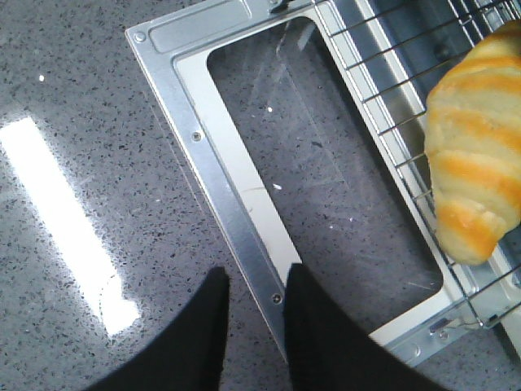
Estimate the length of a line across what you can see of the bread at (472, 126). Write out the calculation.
Real size ≈ 12.9 cm
Edge pixels: (472, 49), (472, 264)
Apparent size = 264 − 49 = 215 px
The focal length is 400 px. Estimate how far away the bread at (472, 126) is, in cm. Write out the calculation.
Distance from the camera = focal length × real size / apparent size = 400 × 12.9 / 215 = 24.0 cm
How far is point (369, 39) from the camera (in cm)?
29.6
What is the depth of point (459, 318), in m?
0.28
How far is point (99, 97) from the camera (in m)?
0.29
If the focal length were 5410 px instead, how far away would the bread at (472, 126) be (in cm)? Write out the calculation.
Distance from the camera = focal length × real size / apparent size = 5410 × 12.9 / 215 = 324.6 cm
